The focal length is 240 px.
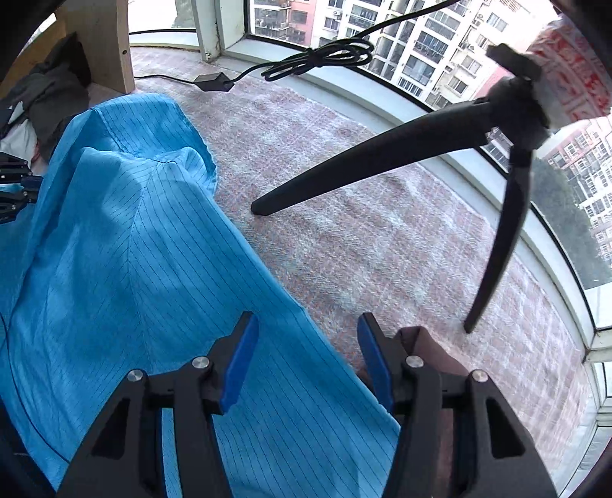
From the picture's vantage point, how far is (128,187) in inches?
5.01

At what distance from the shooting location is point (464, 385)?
6.0cm

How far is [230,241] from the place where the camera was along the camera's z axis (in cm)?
12.2

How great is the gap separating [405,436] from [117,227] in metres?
0.186

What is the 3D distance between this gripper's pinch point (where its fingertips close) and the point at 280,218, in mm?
98

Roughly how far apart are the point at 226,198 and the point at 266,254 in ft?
0.211

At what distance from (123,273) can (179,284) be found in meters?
0.047

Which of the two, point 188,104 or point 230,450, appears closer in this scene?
point 230,450

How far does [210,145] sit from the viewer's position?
0.212 m

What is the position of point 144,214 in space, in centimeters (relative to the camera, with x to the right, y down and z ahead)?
(-10.7, -2.7, 12.6)

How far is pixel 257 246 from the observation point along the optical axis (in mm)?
187

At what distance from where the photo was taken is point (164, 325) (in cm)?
12.6

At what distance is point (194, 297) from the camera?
0.125m

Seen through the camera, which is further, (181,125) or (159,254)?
(181,125)

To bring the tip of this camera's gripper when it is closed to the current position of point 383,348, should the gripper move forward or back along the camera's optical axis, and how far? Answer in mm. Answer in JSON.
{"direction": "back", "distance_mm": 42}

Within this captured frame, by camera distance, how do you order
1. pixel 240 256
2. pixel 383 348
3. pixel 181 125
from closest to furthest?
pixel 383 348 < pixel 240 256 < pixel 181 125

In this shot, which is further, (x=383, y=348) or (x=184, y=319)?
(x=184, y=319)

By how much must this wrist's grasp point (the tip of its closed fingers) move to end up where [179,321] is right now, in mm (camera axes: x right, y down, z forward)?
(-80, 4, -4)

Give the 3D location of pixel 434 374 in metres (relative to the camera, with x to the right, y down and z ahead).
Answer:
(0.044, 0.041, 0.064)

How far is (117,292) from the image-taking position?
0.121 meters

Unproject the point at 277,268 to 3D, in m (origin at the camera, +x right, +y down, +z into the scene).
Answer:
(-0.023, 0.010, 0.184)

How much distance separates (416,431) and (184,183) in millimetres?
166

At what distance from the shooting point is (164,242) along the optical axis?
12.5cm

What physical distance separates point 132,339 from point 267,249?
0.129 m

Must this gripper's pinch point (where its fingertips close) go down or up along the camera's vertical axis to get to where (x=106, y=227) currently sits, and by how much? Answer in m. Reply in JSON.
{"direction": "up", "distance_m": 0.056}

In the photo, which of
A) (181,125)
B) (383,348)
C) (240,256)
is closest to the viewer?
(383,348)

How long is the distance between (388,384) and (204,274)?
10.9 cm
